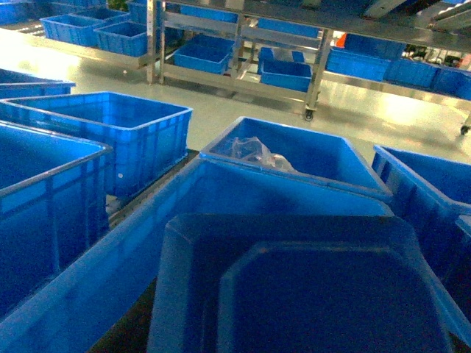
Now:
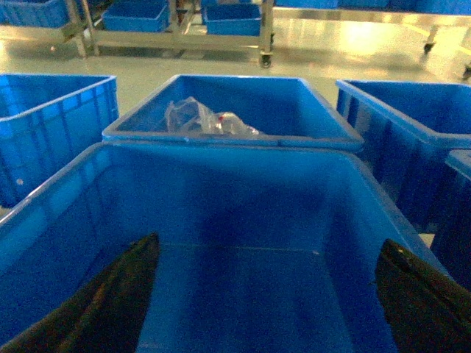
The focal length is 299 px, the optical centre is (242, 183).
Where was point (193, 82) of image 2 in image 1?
[254, 125]
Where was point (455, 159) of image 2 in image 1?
[463, 221]
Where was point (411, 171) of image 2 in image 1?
[427, 227]
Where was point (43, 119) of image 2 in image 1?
[146, 133]
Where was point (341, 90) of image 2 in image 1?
[377, 153]
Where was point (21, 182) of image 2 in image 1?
[121, 176]
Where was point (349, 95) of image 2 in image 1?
[384, 160]
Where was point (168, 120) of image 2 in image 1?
[233, 151]
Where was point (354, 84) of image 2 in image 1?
[389, 151]
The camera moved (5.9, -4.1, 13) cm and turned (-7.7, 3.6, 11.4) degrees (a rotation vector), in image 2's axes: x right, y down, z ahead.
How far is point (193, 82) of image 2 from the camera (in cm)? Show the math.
Match in image 1: (254, 125)
Lens distortion: small
Without the rotation = (254, 125) rotated by (7.7, -3.6, -11.4) degrees = (219, 83)
Shift in x = 219 - 193 = 26 px
Pixels from centre = 219 - 242 = -23 px
Depth = (focal length * move right - pixels from centre * move ahead) / shift = (299 * 5.9 - (-23) * 13) / 26 = (1764.1 - (-299)) / 26 = 2063.1 / 26 = 79.3 cm
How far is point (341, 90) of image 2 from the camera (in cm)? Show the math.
Match in image 1: (377, 153)
Lens distortion: small
Without the rotation = (377, 153) rotated by (7.7, -3.6, -11.4) degrees = (346, 89)
Shift in x = 346 - 341 = 5 px, too small to triangulate
Depth by eye: about 76.8 cm
